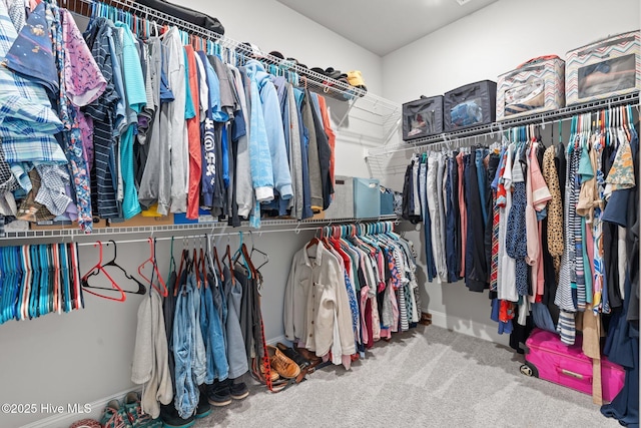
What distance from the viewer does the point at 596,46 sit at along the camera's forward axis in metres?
1.78

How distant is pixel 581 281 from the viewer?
1.74 meters

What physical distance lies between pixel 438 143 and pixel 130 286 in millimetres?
2557

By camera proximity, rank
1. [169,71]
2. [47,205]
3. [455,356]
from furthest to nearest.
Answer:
[455,356], [169,71], [47,205]

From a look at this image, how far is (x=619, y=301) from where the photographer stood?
1621 mm

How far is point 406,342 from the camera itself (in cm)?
259

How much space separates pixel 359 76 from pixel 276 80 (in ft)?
3.69

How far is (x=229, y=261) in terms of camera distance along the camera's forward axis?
74.4 inches

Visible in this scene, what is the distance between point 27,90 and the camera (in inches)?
40.2

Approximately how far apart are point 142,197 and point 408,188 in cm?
206

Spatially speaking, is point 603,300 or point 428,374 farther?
point 428,374

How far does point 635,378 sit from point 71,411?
285cm

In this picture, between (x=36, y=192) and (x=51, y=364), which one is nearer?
(x=36, y=192)

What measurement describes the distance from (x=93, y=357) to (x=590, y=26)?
363 centimetres

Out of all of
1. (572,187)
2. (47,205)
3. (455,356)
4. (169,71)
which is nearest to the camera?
(47,205)

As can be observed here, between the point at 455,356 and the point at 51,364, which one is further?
the point at 455,356

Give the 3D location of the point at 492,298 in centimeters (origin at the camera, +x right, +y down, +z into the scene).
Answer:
(119, 58, 218)

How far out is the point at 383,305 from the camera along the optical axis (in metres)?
2.46

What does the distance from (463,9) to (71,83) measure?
9.35 feet

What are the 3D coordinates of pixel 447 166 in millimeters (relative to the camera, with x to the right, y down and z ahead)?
(982, -365, 2436)

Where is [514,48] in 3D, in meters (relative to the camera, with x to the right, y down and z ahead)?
(1.51, -1.29, 2.45)

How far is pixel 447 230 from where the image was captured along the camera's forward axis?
2418 mm

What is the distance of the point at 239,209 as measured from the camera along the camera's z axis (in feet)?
5.16
